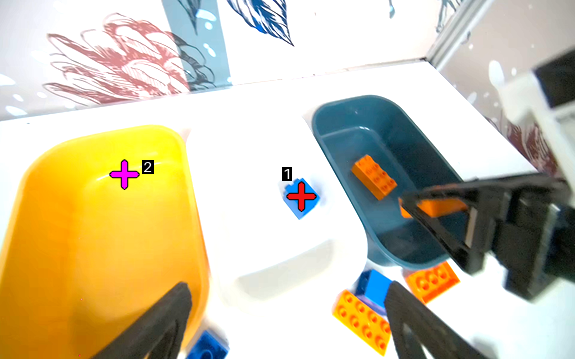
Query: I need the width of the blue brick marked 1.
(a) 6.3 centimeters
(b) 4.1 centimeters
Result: (b)
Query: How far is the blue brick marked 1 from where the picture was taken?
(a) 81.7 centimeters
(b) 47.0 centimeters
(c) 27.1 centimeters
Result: (c)
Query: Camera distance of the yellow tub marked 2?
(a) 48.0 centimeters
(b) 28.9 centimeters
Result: (b)
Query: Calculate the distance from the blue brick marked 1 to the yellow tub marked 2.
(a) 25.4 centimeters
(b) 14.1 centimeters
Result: (a)
